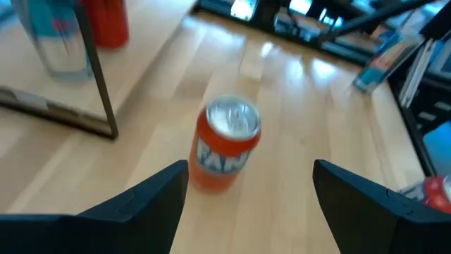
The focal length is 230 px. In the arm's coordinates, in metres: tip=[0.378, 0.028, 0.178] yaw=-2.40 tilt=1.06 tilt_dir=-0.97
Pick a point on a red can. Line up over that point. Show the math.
Red can: pixel (107, 10)
Where the gripper would land: (195, 252)
Error right in the image ≈ -0.153 m
Error up in the image ≈ 0.249 m
Image right, in the arm's axes = (cos(yaw), sin(yaw)) = (cos(-2.40), sin(-2.40)) = (-0.737, -0.675)
Image up, in the arm's axes = (-sin(yaw), cos(yaw)) = (0.675, -0.737)
Move = error right · image right + error up · image up = -0.153 · (-0.737, -0.675) + 0.249 · (0.675, -0.737) = (0.281, -0.080) m
New position = tip + move = (0.378, 0.028) + (0.281, -0.080) = (0.659, -0.052) m
Length of the move = √(0.281² + (-0.080)²) = 0.292 m
Lined up before the move (within 0.02 m)? 0.292 ≥ 0.02, so no
